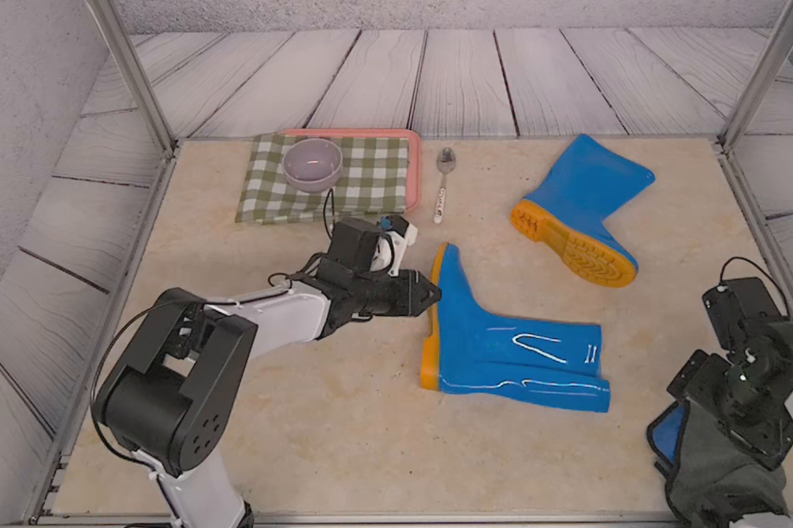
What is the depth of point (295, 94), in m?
1.184
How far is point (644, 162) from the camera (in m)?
1.199
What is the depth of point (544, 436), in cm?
85.2
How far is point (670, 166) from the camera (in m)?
1.200
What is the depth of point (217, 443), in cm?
51.0
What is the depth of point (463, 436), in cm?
85.4
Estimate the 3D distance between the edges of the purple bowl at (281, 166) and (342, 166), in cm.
11.4
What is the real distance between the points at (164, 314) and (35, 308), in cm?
46.7
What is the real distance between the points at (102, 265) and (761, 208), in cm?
123.9
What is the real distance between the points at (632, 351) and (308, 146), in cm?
67.4
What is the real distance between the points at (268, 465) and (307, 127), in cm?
66.5
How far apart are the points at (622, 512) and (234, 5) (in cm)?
98.8
